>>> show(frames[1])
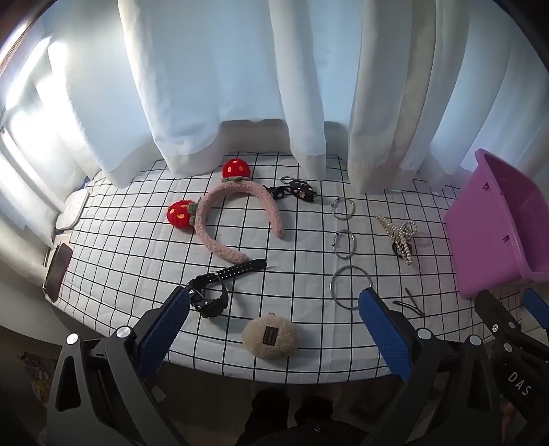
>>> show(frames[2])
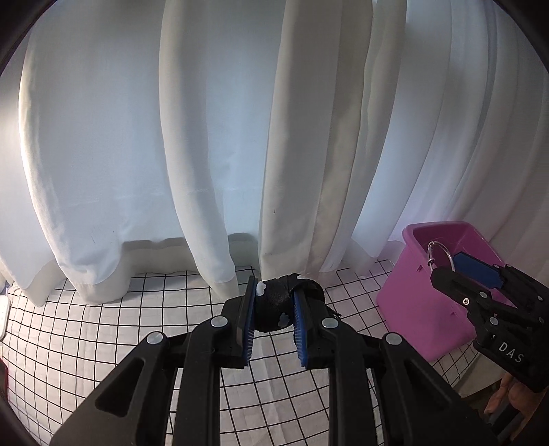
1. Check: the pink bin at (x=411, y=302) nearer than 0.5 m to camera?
yes
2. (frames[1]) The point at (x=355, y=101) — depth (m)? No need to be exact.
The depth is 0.25 m.
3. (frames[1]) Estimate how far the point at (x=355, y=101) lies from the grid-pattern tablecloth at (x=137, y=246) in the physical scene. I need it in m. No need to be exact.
It comes to 0.46 m.
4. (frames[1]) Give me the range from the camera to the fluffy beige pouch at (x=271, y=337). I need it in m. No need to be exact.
Its depth is about 0.24 m.
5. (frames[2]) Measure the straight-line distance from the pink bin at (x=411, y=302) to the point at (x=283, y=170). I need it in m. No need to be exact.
About 0.31 m apart.
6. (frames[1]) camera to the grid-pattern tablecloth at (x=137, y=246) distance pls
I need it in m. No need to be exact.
Somewhere near 0.36 m.
